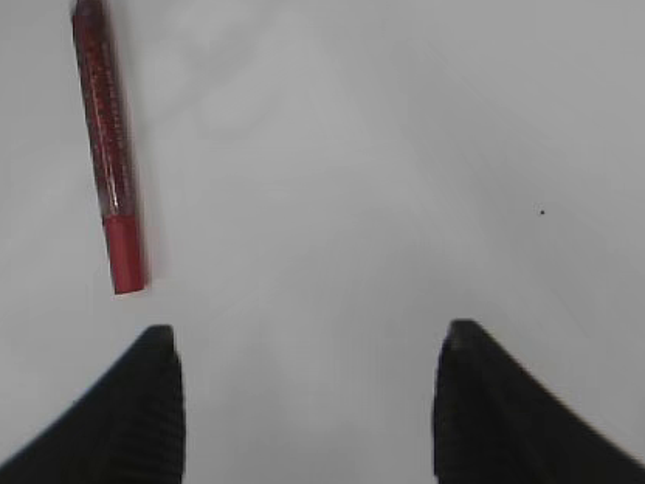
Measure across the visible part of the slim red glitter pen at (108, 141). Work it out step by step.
Physical span ≈ 1.5 cm
Endpoints: (91, 144), (128, 138)
Span in the image = √((128 − 91)² + (144 − 138)²) = 37 px
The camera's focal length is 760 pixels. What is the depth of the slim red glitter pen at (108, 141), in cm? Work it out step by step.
Depth = focal length × physical span ÷ span in the image = 760 × 1.5 ÷ 37 = 30.8 cm
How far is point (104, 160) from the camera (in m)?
0.32
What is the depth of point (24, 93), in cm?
34.1
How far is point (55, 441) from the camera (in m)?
0.08
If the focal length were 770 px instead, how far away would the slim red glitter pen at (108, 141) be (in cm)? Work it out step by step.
Depth = focal length × physical span ÷ span in the image = 770 × 1.5 ÷ 37 = 31.2 cm
